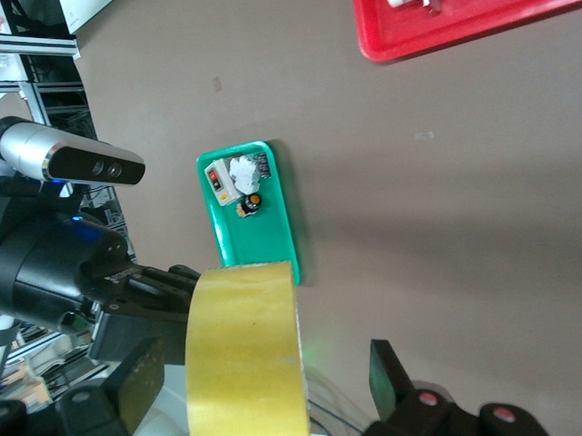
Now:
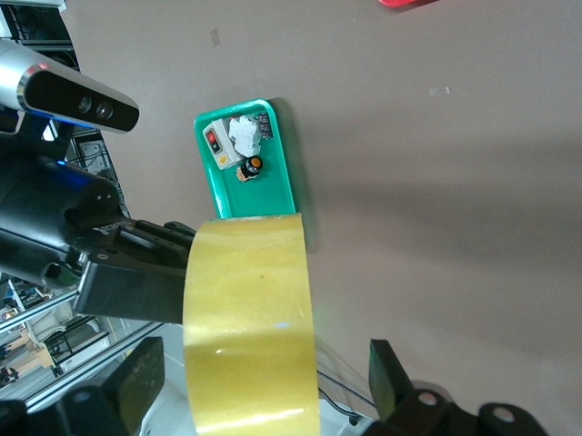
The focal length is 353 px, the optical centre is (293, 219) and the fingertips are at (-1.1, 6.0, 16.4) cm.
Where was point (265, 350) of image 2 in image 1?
[258, 391]
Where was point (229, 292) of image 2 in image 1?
[225, 338]
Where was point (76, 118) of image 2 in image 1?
[90, 180]
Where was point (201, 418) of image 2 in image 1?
out of view
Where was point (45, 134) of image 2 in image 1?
[61, 193]
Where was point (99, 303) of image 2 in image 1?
[111, 350]
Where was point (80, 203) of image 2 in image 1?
[93, 256]
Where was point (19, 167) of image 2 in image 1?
[40, 225]
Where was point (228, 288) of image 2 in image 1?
[225, 334]
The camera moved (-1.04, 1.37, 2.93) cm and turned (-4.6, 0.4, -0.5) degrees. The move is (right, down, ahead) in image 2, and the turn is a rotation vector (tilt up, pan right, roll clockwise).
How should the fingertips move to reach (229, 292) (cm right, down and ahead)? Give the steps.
In image 1: (225, 338)
Lens distortion: small
With the camera's turn undone = (225, 338) rotated by (4.6, -0.4, 0.5) degrees = (223, 307)
Disparity in y = 307 - 292 = 15 px
Pixels from centre = 307 - 219 = 88 px
Depth = (focal length · move down - pixels from centre · move ahead) / disparity = (353 · 1.37 - 88 · 2.93) / 15 = (483.61 - 257.84) / 15 = 225.77 / 15 = 15.1 cm
Right of the camera = (x - centre x) · depth / focal length = (229 - 293) · 15.1 / 353 = -2.7 cm
Down from the camera = (y - centre y) · depth / focal length = (292 - 219) · 15.1 / 353 = 3.1 cm
From the fingertips = (right, down, depth) - fingertips = (-2.7, 3.1, 15.1) - (-1.1, 6.0, 16.4) = (-1.6, -2.9, -1.3) cm
Between the fingers? no
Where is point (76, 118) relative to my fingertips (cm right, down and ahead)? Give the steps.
In image 1: (90, 180)
Lens distortion: small
With the camera's turn undone = (90, 180) rotated by (4.6, -0.4, 0.5) degrees = (85, 149)
Disparity in y = 149 - 118 = 31 px
Pixels from centre = 149 - 219 = -70 px
Depth = (focal length · move down - pixels from centre · move ahead) / disparity = (353 · 1.37 - (-70) · 2.93) / 31 = (483.61 - (-205.1)) / 31 = 688.71 / 31 = 22.2 cm
Right of the camera ≈ -13.8 cm
Down from the camera ≈ -6.4 cm
From the fingertips = (right, down, depth) - fingertips = (-13.8, -6.4, 22.2) - (-1.1, 6.0, 16.4) = (-12.7, -12.4, 5.8) cm
Between the fingers? no
